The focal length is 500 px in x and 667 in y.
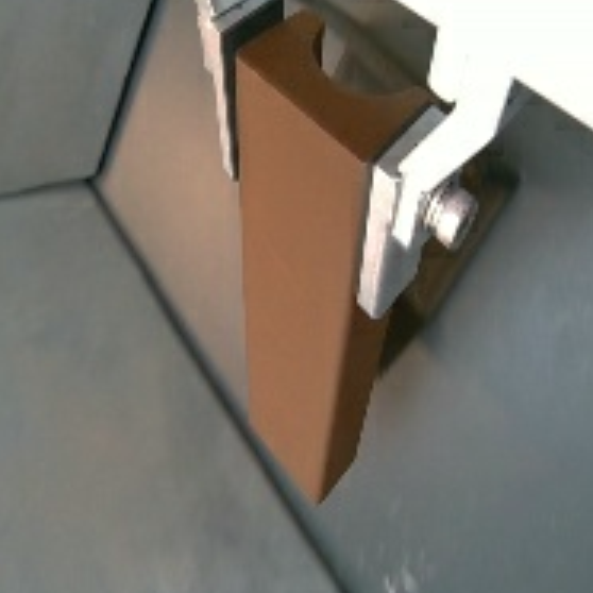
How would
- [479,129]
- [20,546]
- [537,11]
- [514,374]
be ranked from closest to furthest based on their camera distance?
[537,11] < [479,129] < [514,374] < [20,546]

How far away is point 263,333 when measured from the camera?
194 millimetres

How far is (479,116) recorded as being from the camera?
92 mm

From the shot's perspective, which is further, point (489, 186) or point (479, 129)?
point (489, 186)

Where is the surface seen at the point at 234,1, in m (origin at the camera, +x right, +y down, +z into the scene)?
(-0.016, -0.058, 0.131)

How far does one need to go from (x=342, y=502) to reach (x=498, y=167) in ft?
0.636

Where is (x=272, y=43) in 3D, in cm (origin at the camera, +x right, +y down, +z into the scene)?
(-0.6, -5.1, 13.3)

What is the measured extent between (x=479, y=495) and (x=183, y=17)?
333 millimetres

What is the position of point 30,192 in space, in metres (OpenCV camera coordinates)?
(-0.251, -0.073, 0.464)

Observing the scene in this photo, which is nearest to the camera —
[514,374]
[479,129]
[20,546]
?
[479,129]

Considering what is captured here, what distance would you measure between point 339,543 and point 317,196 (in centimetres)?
26.2

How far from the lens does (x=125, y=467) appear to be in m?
0.370

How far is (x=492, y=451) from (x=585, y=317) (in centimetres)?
7.5

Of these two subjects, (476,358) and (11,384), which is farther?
(11,384)

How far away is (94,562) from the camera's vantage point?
348mm

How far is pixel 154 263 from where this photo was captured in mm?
429

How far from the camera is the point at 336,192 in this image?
125 mm

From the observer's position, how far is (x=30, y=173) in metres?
0.451

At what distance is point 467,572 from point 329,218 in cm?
23.6

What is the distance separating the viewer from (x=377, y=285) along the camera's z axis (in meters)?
0.130

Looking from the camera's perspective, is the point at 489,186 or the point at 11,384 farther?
the point at 11,384

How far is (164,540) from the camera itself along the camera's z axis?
35.1 centimetres

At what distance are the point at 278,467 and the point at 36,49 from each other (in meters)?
0.323
